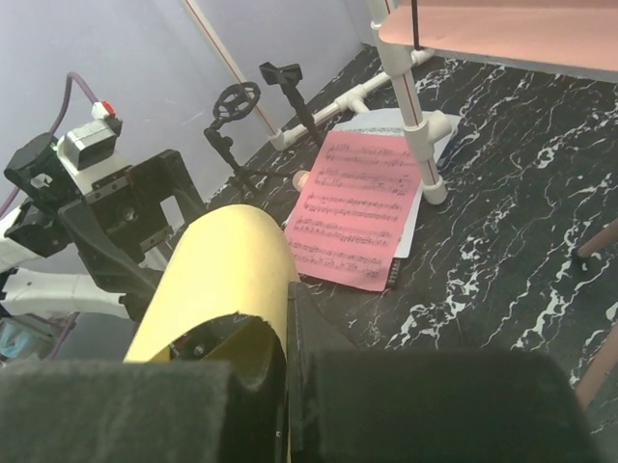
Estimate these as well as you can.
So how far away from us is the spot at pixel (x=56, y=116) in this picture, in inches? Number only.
30.5
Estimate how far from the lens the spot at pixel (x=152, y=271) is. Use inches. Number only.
16.4
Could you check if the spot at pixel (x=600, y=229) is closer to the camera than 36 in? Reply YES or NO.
YES
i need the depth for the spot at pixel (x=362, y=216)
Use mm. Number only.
702
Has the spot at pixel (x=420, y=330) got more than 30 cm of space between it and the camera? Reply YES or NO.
YES
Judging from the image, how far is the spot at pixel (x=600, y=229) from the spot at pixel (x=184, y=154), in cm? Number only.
80.2
